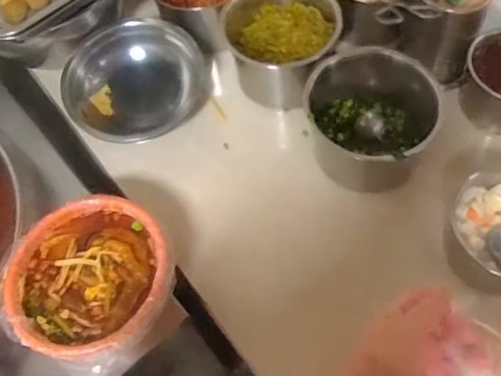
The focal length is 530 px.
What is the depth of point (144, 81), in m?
0.748
